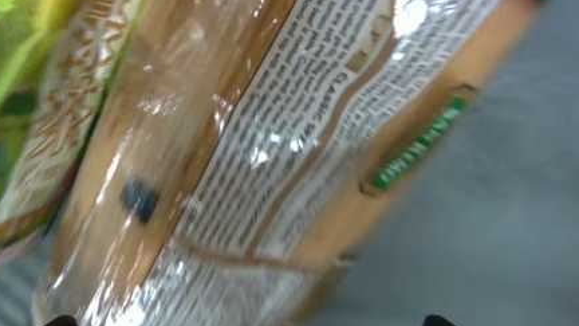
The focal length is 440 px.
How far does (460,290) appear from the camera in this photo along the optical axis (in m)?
0.145

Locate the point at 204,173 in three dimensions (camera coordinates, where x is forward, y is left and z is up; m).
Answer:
(0.097, 0.019, -0.002)

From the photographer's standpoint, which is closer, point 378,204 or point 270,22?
point 270,22

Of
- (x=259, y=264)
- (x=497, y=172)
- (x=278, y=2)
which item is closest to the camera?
(x=278, y=2)

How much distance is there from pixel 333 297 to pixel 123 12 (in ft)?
0.362

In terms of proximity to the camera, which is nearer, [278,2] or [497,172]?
[278,2]

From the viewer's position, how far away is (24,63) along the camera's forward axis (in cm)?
8.7

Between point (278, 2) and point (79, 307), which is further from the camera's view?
point (79, 307)

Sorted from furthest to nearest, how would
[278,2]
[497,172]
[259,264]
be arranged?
1. [497,172]
2. [259,264]
3. [278,2]

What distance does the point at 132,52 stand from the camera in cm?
10.1

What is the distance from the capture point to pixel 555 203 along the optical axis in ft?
0.438

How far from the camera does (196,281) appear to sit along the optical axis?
107 millimetres

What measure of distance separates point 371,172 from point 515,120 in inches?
2.04

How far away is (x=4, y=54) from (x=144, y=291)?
0.064 metres

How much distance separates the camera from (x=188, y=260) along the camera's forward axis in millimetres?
104

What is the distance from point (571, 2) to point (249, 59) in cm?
8.6

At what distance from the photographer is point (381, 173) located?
0.347 ft

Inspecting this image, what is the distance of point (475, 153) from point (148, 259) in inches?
3.81

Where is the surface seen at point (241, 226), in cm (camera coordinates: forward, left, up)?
(10.3, 1.1, -1.5)

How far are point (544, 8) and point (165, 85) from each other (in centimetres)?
9.8

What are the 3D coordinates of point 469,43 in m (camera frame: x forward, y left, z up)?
(0.092, -0.036, 0.024)

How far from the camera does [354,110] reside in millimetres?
95

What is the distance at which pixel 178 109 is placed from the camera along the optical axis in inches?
3.74
